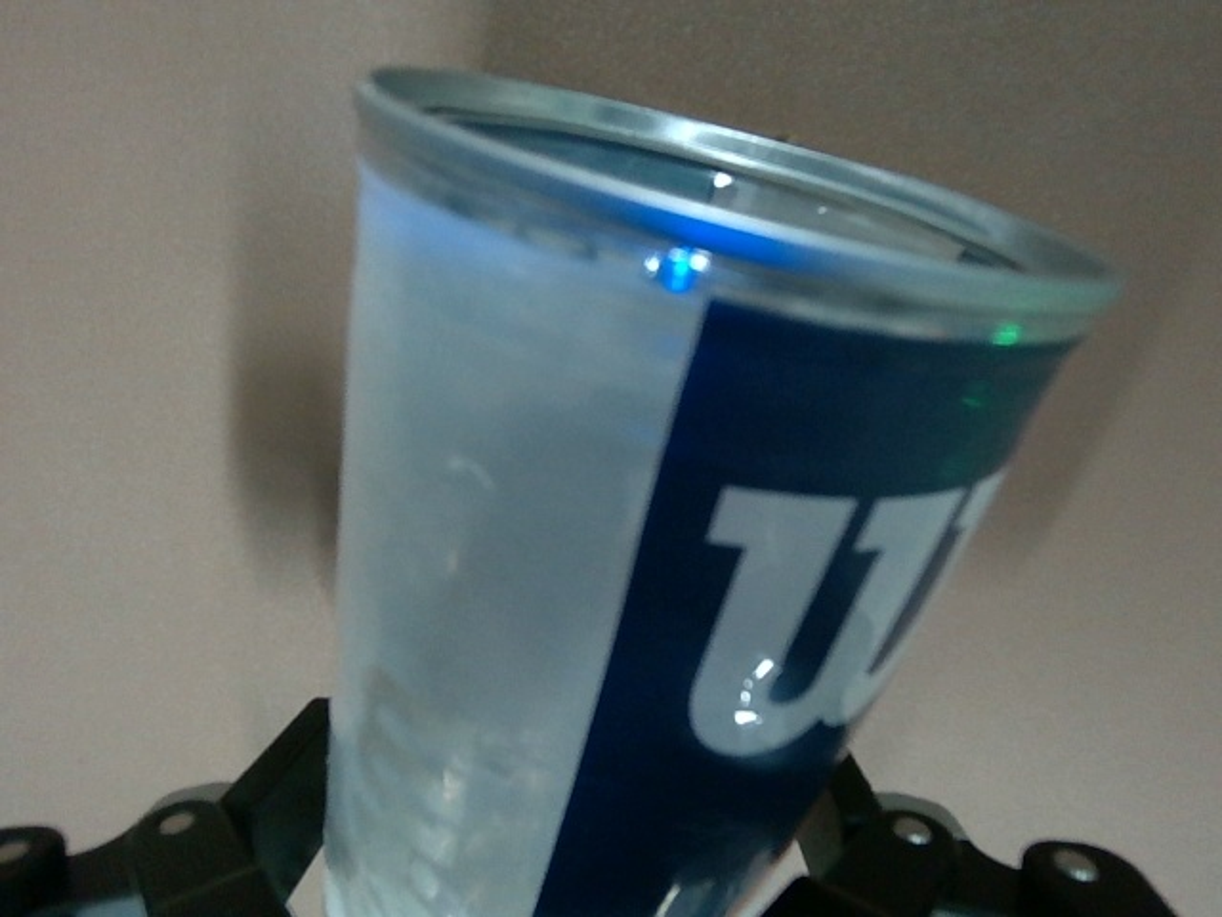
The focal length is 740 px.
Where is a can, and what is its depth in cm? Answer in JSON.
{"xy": [697, 383], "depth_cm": 8.7}
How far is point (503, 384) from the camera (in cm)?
8.6
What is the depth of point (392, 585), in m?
0.100
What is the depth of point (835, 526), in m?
0.102
